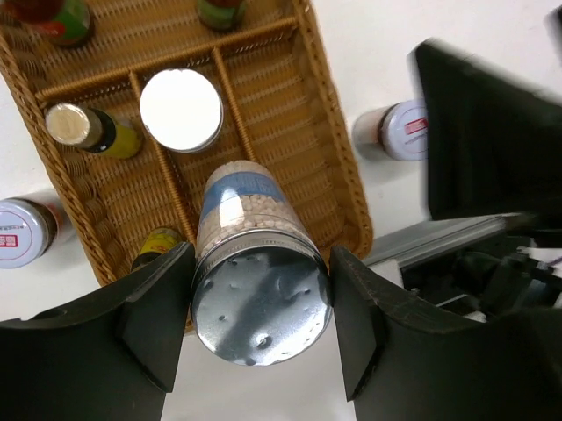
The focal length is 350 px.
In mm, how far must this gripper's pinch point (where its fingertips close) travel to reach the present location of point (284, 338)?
37

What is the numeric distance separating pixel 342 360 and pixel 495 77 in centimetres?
11.6

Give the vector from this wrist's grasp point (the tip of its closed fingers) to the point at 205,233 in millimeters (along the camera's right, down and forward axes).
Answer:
(-26, -8, 6)

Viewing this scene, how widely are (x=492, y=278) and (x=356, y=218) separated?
0.171 metres

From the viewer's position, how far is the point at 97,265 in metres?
0.346

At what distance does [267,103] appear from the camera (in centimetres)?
39.9

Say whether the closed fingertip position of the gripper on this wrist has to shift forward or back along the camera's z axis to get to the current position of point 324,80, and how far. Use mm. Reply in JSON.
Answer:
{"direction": "forward", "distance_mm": 203}

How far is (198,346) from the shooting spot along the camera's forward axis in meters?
0.434

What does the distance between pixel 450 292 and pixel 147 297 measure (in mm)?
498

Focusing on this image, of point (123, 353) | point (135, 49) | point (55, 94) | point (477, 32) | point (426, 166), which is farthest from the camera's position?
point (477, 32)

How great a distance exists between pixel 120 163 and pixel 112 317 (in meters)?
0.351

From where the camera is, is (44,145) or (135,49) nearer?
(44,145)

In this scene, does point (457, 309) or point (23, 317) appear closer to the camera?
point (23, 317)

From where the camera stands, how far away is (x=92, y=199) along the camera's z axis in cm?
36.7

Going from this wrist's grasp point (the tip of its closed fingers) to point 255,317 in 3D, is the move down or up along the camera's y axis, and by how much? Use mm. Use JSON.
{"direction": "down", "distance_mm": 23}

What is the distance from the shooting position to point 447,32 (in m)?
0.423

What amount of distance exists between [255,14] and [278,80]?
75 mm

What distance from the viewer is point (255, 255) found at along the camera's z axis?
123 mm

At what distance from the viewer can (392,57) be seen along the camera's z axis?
418 millimetres

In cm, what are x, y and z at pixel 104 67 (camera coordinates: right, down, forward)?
(-18.3, -15.8, 36.7)

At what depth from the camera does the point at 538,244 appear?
143 millimetres

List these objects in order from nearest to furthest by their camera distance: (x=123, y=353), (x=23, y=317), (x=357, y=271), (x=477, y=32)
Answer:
(x=123, y=353)
(x=357, y=271)
(x=23, y=317)
(x=477, y=32)

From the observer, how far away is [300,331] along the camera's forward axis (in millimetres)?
134

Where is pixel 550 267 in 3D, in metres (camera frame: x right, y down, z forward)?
(0.293, 0.058, 0.361)

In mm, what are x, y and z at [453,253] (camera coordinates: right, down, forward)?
(252, 55, 481)

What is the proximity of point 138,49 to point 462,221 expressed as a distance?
0.462 m

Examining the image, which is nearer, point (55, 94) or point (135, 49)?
point (55, 94)
